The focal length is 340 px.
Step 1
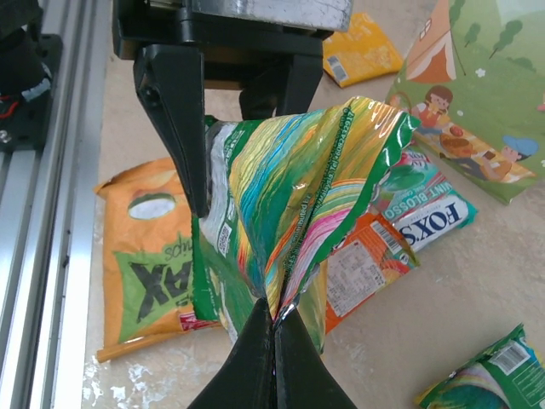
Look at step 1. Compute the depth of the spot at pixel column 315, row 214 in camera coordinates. 8.6 centimetres
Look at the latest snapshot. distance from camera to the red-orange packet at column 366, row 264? 31.0 centimetres
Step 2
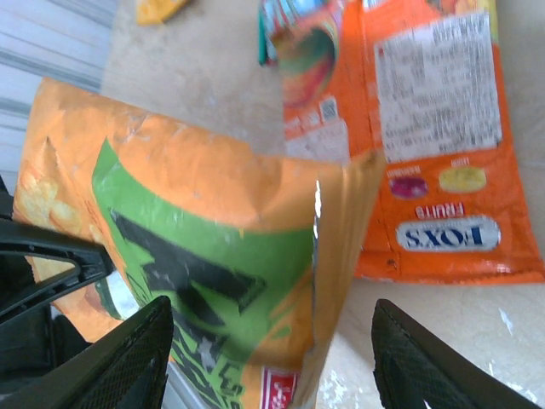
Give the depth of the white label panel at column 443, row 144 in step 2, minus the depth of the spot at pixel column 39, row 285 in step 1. -15.1 centimetres
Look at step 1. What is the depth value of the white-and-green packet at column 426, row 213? 34.9 centimetres
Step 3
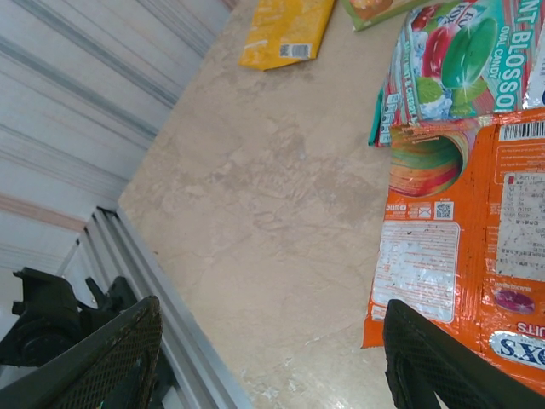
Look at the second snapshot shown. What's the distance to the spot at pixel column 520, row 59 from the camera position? 15.3 centimetres
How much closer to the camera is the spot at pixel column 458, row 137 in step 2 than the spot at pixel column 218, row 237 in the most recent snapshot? 24.5 centimetres
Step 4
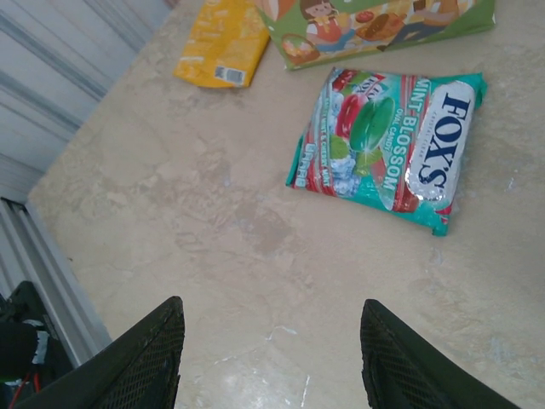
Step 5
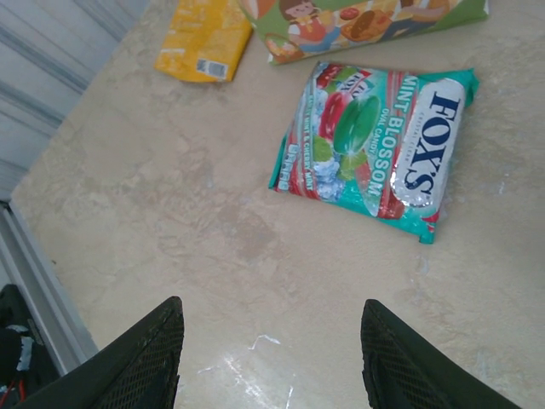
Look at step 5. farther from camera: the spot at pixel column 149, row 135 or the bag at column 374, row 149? The spot at pixel column 149, row 135
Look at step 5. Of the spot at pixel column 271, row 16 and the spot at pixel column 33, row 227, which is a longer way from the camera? The spot at pixel column 33, row 227
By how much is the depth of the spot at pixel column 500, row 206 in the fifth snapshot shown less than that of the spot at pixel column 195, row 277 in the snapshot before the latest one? 11.0 centimetres
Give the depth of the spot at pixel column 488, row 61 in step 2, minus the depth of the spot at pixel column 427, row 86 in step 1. -23.7 centimetres
